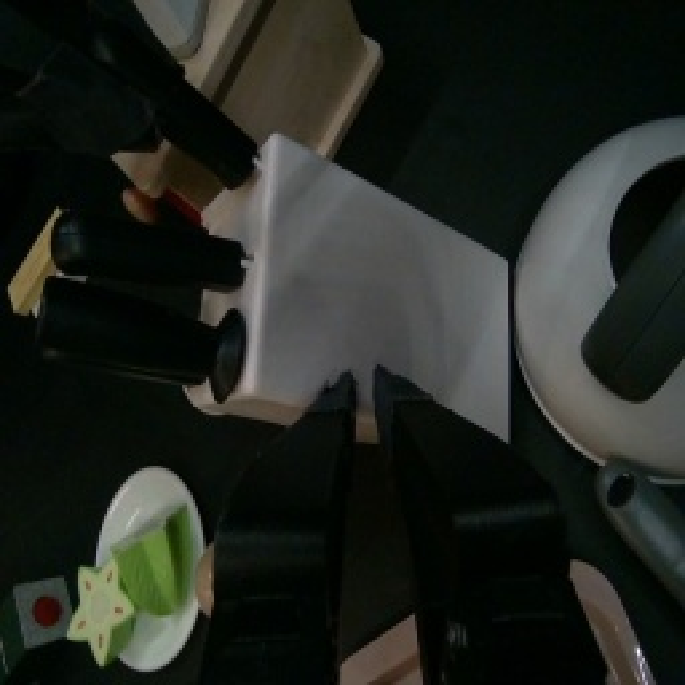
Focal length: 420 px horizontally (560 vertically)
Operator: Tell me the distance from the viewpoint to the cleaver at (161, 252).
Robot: 12.7 centimetres
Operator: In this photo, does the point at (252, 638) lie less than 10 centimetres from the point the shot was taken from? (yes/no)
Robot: yes
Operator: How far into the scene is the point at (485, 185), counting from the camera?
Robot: 24.8 centimetres
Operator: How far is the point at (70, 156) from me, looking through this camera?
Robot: 42.4 centimetres
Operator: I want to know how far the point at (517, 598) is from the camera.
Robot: 7.0 centimetres
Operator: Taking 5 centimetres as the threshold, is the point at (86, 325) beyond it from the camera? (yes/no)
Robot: yes
